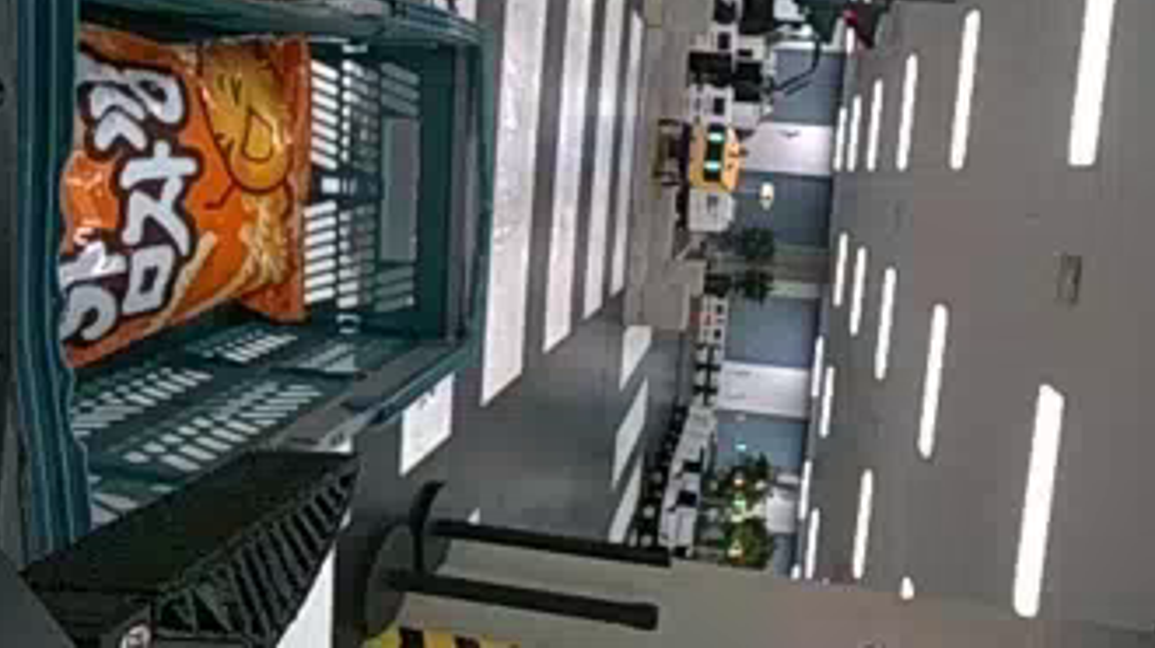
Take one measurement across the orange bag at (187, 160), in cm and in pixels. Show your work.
Actual size ≈ 12.7 cm
Edge pixels: (179, 318), (194, 46)
Size in the image = sqrt((194 - 179)^2 + (318 - 46)^2) = 272 px
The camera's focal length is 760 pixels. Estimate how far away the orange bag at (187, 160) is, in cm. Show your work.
Depth = focal length * actual size / size in the image = 760 * 12.7 / 272 = 35.5 cm
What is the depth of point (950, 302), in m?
6.024
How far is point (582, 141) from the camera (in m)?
4.536
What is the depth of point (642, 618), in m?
2.249
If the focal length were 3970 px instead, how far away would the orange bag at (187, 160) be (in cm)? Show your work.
Depth = focal length * actual size / size in the image = 3970 * 12.7 / 272 = 185.4 cm
